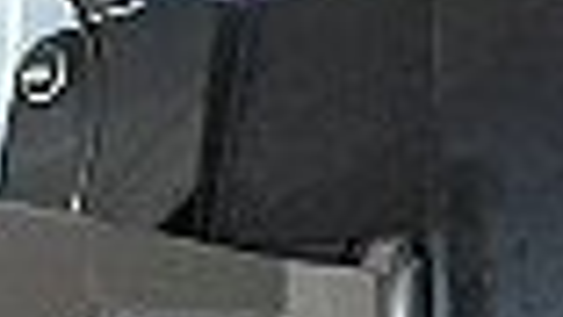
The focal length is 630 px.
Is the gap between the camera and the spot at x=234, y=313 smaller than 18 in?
Yes.
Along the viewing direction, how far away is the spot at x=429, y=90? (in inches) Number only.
19
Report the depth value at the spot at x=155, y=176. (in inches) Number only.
21
